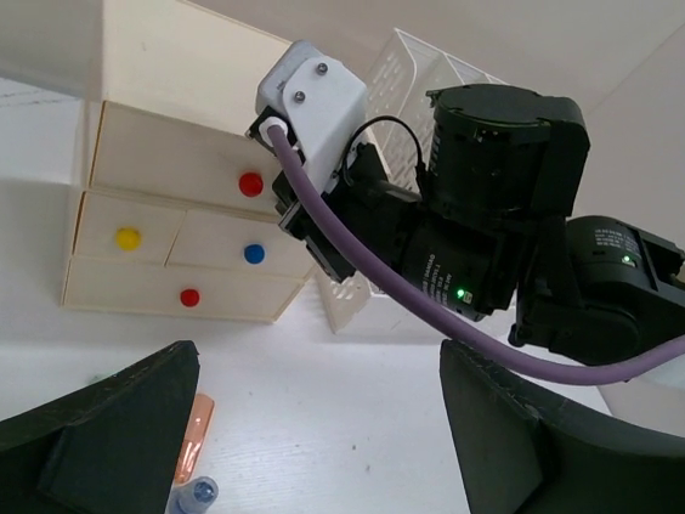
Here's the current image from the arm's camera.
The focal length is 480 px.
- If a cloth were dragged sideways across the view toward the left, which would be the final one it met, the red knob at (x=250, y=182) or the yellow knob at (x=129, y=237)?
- the yellow knob
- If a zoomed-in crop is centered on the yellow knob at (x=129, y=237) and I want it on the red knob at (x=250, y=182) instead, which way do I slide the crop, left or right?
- right
